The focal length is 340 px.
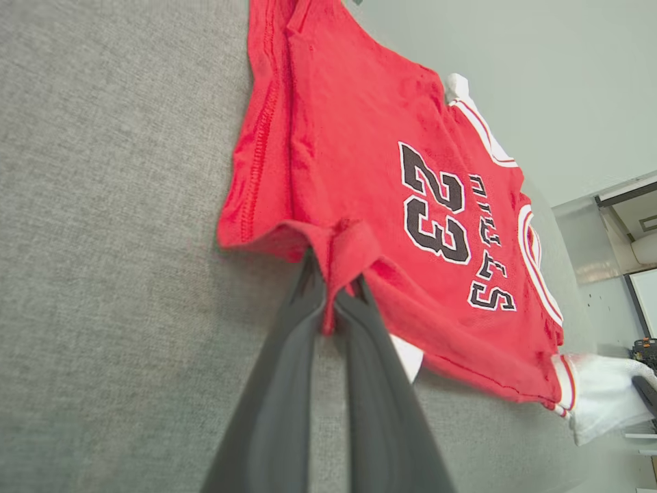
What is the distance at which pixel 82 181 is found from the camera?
12.3 cm

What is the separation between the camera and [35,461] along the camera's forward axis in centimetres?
10.2

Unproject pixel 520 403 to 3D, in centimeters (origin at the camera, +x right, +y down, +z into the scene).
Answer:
(17.6, 14.4, 31.0)

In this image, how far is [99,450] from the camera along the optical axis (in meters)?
0.113

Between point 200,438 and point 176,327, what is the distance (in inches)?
1.80

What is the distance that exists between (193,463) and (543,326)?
1.173ft

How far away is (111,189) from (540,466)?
422 mm

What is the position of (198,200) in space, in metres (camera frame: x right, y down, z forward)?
(-0.059, -0.021, 0.151)

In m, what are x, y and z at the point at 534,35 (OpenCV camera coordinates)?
(0.410, -0.420, 0.647)

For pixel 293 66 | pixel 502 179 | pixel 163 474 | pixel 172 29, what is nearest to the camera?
pixel 163 474

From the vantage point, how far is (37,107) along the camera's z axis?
0.118m

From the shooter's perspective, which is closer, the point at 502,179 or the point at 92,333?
the point at 92,333

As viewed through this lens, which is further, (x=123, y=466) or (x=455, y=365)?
(x=455, y=365)

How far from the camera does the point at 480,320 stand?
280mm

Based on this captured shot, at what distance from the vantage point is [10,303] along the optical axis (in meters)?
0.103

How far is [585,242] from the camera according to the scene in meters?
2.790

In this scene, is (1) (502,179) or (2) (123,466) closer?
(2) (123,466)

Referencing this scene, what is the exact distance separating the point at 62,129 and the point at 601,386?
416mm

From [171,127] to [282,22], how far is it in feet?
0.409

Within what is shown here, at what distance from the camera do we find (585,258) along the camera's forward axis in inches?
102.86

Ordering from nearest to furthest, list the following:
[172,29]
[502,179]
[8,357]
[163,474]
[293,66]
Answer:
[8,357]
[163,474]
[172,29]
[293,66]
[502,179]

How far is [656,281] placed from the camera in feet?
10.640

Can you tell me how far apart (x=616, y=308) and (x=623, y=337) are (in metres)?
0.274
